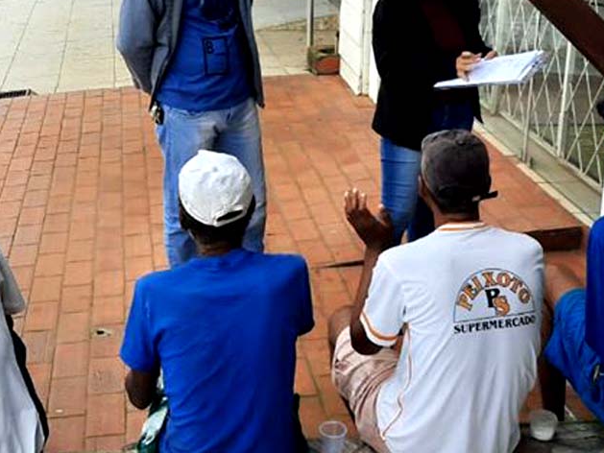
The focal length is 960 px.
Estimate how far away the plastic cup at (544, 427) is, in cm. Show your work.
Endpoints: (544, 409), (544, 441)
True size ≈ 9.0 cm
Apparent size = 441 − 409 = 32 px
Depth = focal length × true size / apparent size = 960 × 9.0 / 32 = 270.0 cm
